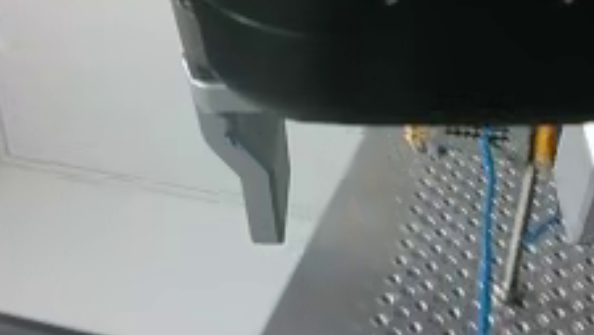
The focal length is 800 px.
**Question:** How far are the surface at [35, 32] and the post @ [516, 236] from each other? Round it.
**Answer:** Straight line: 1.5 m.

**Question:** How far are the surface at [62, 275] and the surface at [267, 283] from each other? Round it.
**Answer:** Straight line: 0.4 m.

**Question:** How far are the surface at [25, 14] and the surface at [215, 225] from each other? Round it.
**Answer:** Straight line: 0.6 m.

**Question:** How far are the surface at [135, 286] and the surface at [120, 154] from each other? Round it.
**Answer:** Straight line: 0.4 m.

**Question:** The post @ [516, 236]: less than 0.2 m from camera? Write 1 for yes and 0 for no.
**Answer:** 0

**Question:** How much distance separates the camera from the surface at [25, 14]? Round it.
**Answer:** Roughly 1.7 m from the viewpoint.

